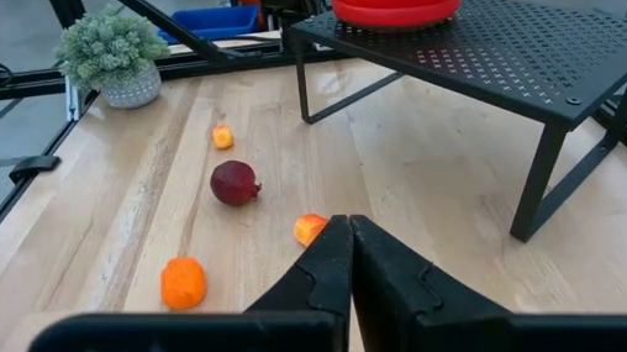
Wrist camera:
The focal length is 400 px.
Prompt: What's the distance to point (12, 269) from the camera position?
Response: About 39.5 centimetres.

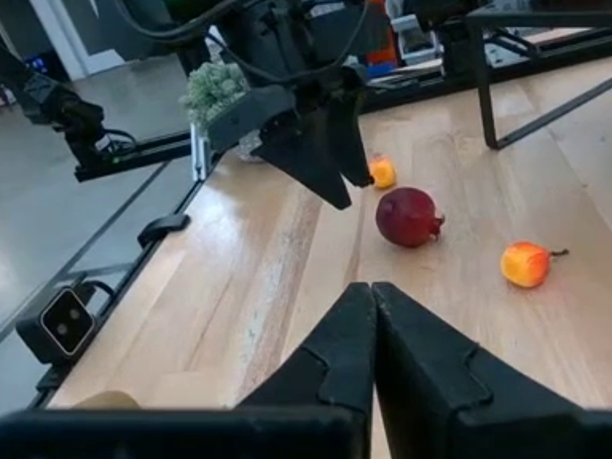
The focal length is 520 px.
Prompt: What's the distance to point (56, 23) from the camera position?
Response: About 490.9 centimetres.

